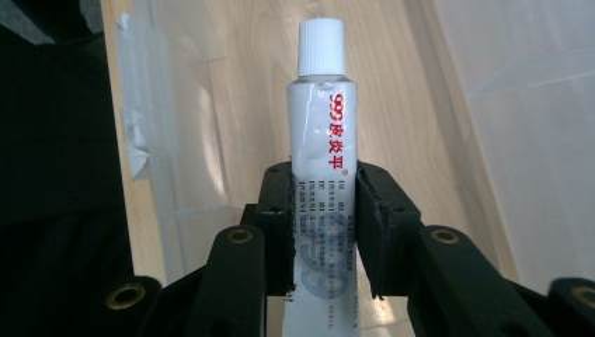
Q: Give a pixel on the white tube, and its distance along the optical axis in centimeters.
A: (322, 141), 9.2 cm
